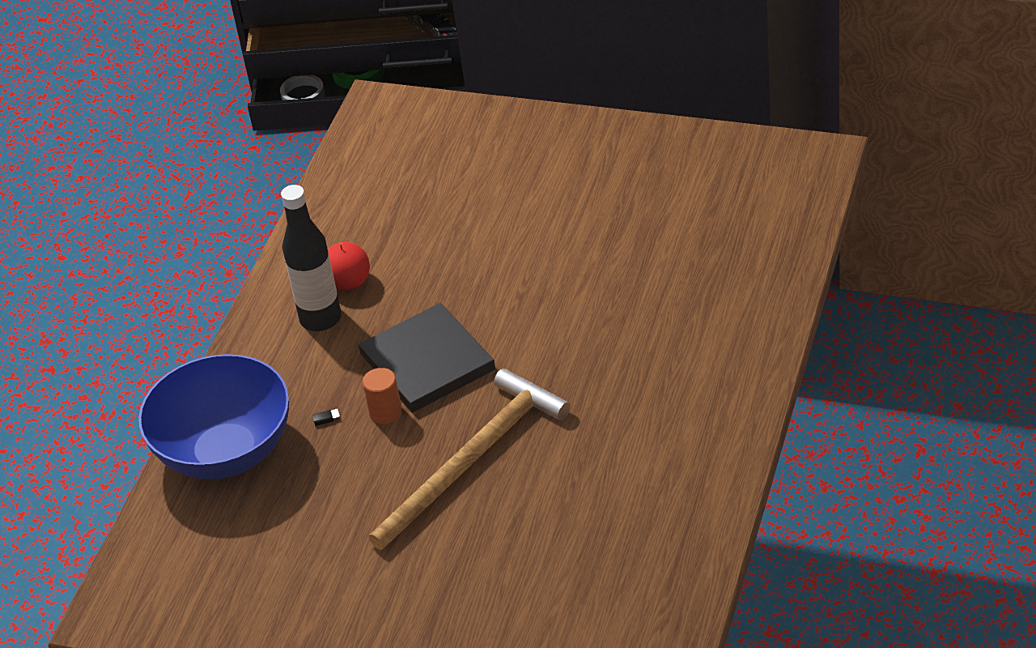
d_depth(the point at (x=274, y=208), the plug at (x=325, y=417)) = 163cm
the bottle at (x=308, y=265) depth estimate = 306cm
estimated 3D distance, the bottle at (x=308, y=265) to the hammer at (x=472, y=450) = 36cm
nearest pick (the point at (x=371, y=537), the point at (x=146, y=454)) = the point at (x=371, y=537)
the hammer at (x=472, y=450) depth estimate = 293cm
